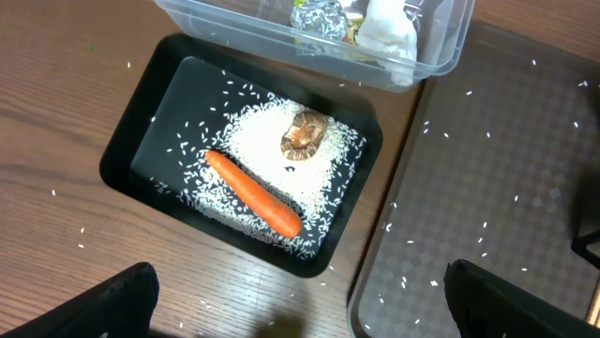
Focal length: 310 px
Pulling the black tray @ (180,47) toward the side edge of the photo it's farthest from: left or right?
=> right
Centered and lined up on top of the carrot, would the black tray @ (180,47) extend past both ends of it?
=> yes
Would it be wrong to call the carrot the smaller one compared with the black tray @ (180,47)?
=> no
